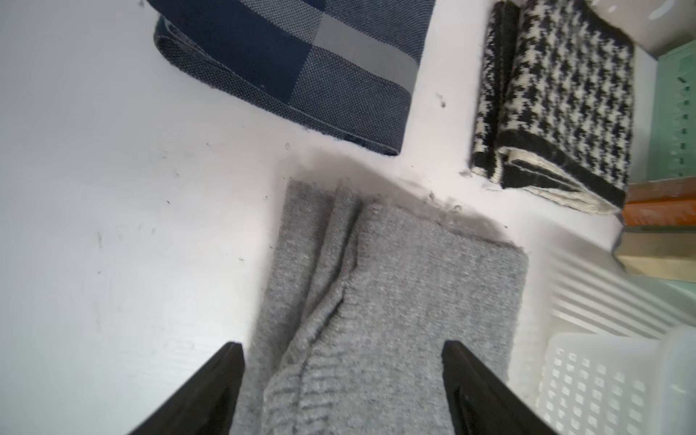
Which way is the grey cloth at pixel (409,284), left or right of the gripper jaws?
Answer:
Right
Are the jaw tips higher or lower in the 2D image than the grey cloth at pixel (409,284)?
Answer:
Lower
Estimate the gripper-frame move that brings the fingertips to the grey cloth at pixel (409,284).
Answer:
Right 0.052 m / down 0.046 m / forward 0.085 m
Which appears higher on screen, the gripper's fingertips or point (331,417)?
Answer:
The gripper's fingertips
